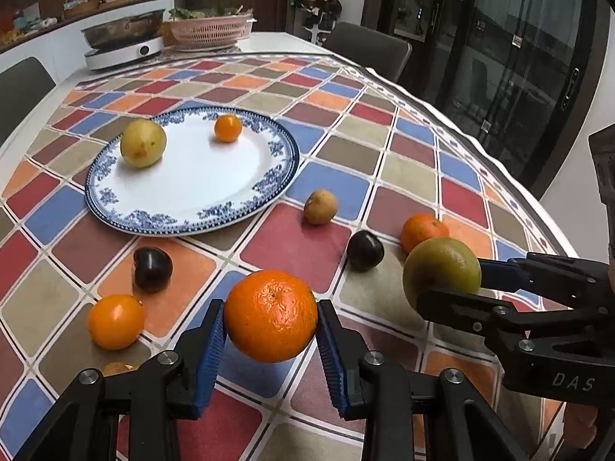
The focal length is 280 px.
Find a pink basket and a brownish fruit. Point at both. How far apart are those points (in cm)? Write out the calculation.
Pink basket: pixel (207, 30), depth: about 55.3 cm
Brownish fruit: pixel (319, 207), depth: about 20.4 cm
Offset in the image plane: about 55.7 cm
Depth offset = 55.3 - 20.4 = 34.9 cm
Straight-line distance = sqrt(offset in the image plane^2 + depth offset^2) = sqrt(55.7^2 + 34.9^2) = 65.7 cm
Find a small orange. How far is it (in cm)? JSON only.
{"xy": [228, 128], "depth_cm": 27.2}
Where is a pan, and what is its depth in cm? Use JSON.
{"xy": [122, 31], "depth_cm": 48.9}
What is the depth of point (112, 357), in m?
0.14
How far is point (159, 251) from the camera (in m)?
0.17
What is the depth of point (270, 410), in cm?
12.8
